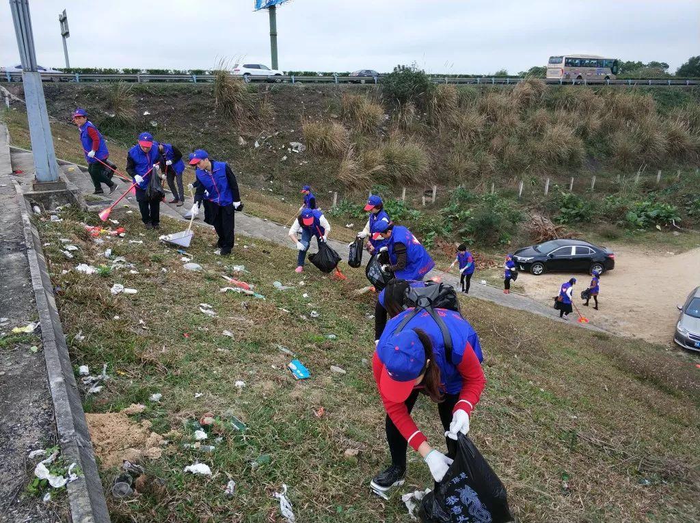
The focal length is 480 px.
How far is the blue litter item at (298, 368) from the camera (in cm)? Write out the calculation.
Opposite edges: (290, 361), (308, 378)
True size ≈ 23.9 cm
Size in pixels = √((308 - 290)² + (378 - 361)²) = 25 px
Distance = focal length · true size / size in pixels = 480 · 23.9 / 25 = 458.9 cm
